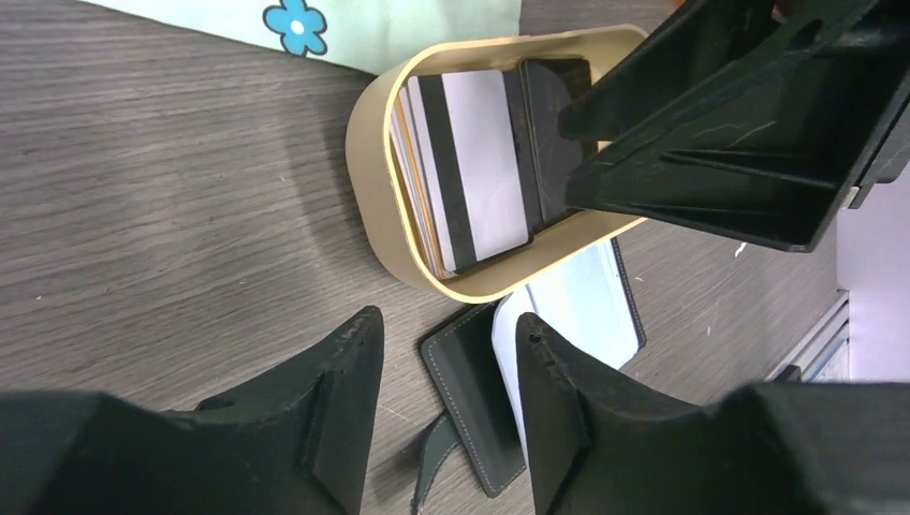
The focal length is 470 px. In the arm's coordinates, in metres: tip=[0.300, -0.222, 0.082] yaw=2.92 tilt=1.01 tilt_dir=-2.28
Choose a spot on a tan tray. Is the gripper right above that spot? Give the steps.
Tan tray: at (601, 45)
Where the gripper would land: (357, 298)
Gap right in the picture ≈ 0.126 m
Gap up in the picture ≈ 0.131 m
Picture right, in the arm's axes = (cos(yaw), sin(yaw)) = (cos(2.92), sin(2.92)) = (-0.976, 0.220)
Picture up, in the arm's axes = (-sin(yaw), cos(yaw)) = (-0.220, -0.976)
Move = gap right × picture right + gap up × picture up = 0.126 × (-0.976, 0.220) + 0.131 × (-0.220, -0.976) = (-0.152, -0.100) m
Target = tip + move = (0.300, -0.222) + (-0.152, -0.100) = (0.148, -0.322) m
Distance to move = √((-0.152)² + (-0.100)²) = 0.182 m
Lined up (within 0.02 m)? 0.182 ≥ 0.02, so no
